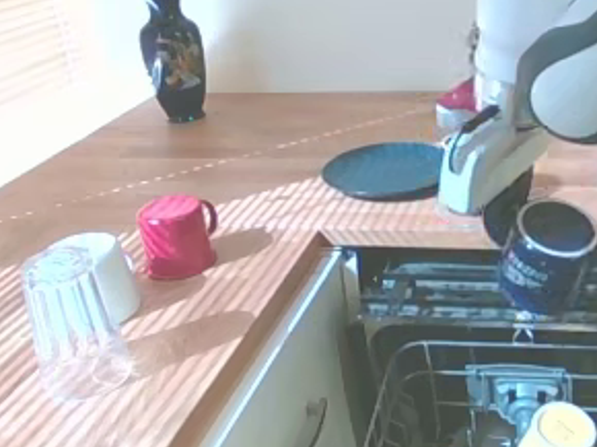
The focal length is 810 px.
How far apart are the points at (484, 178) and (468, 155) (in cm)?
3.9
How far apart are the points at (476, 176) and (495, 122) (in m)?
0.055
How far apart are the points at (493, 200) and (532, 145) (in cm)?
7.5
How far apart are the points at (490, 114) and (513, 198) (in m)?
0.143
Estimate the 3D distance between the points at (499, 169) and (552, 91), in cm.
18.4
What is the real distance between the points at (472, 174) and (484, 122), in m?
0.049
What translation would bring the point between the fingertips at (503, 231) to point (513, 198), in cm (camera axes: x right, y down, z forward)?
0.8, -3.7, -3.3
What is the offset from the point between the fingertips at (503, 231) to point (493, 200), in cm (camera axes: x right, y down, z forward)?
-1.6, -3.5, -4.9
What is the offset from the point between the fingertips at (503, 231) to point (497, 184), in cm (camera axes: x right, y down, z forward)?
-1.8, -5.2, -10.6
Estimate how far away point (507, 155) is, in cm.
79.7
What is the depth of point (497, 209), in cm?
86.6
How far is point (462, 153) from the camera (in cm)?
75.2
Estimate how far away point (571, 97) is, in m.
0.614
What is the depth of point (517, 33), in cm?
70.6
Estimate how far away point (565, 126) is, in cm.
63.2
